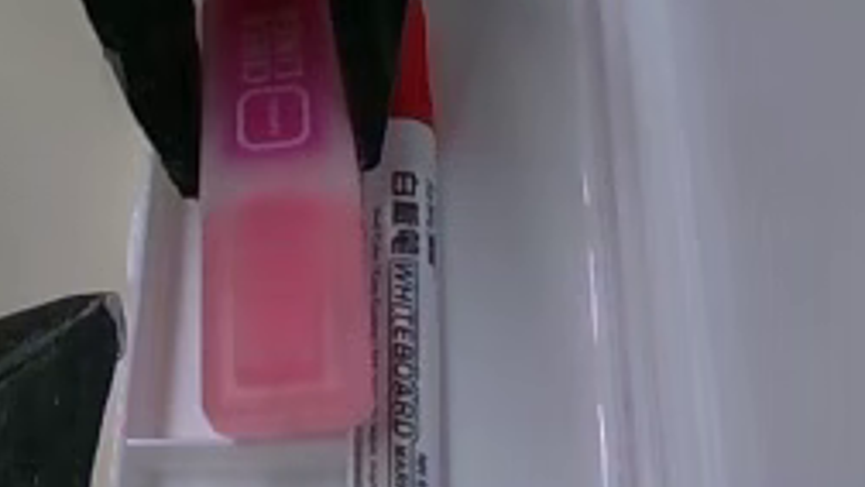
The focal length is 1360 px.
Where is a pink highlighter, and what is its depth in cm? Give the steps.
Pixel: (286, 354)
Endpoints: (203, 148), (350, 146)
Size in pixels = √((350 − 203)² + (148 − 146)²) = 147 px
Physical size ≈ 2.5 cm
Depth = focal length × physical size / size in pixels = 1360 × 2.5 / 147 = 23.1 cm
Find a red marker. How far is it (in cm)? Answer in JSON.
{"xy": [399, 444], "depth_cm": 22.2}
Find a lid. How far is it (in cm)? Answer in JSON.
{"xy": [856, 63], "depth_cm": 19.7}
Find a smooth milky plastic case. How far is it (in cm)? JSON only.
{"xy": [767, 125], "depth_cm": 21.9}
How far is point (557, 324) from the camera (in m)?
0.237
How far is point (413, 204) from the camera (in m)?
0.242
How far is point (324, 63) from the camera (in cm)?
23.8
